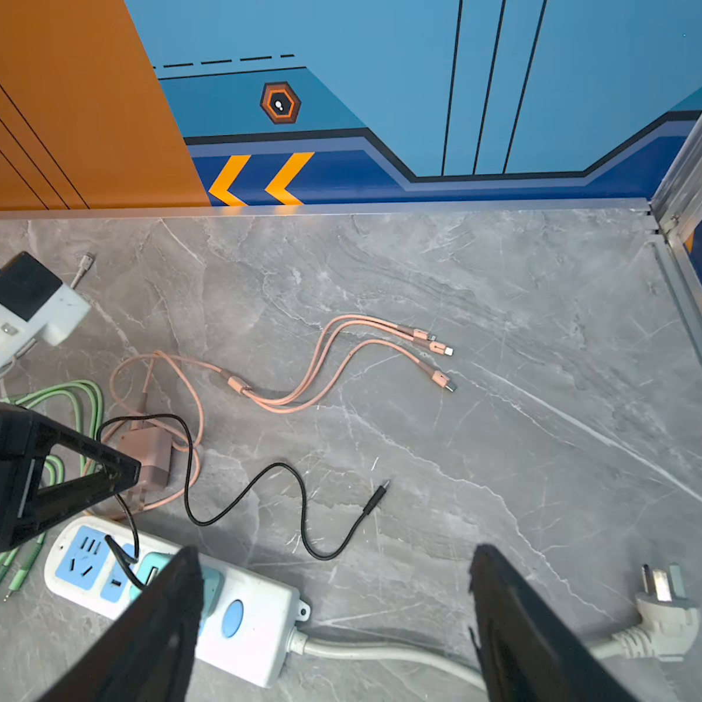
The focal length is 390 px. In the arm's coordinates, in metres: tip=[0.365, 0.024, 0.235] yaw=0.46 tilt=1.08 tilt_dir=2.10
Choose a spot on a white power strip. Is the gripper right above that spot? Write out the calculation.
White power strip: at (253, 608)
Where the gripper would land: (376, 614)
Gap right in the image ≈ -0.081 m
Gap up in the image ≈ 0.002 m
Image right, in the arm's axes = (cos(yaw), sin(yaw)) = (cos(0.46), sin(0.46)) = (0.896, 0.444)
Image up, in the arm's axes = (-sin(yaw), cos(yaw)) = (-0.444, 0.896)
Move = gap right × image right + gap up × image up = -0.081 × (0.896, 0.444) + 0.002 × (-0.444, 0.896) = (-0.073, -0.034) m
New position = tip + move = (0.365, 0.024) + (-0.073, -0.034) = (0.292, -0.010) m
Length of the move = √((-0.073)² + (-0.034)²) = 0.081 m
Lined up (within 0.02 m)? 0.081 ≥ 0.02, so no
